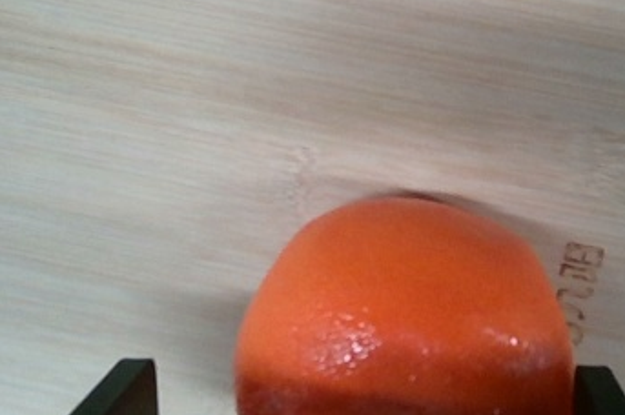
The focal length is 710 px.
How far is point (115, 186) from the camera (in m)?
0.187
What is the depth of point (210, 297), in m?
0.195
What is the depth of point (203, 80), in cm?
17.8
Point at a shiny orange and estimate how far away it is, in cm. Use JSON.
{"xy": [405, 368], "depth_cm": 13.2}
